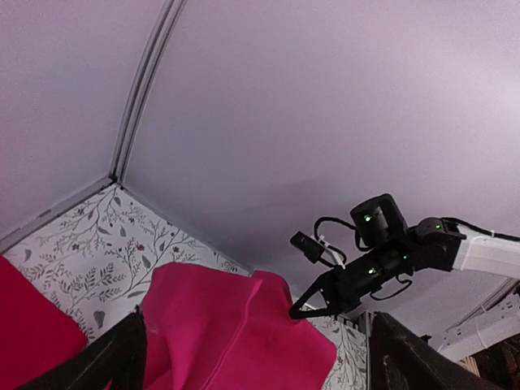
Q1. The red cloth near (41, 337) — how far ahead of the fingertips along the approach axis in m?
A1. 0.078 m

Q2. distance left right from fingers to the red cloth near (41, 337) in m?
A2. Left: 0.280 m

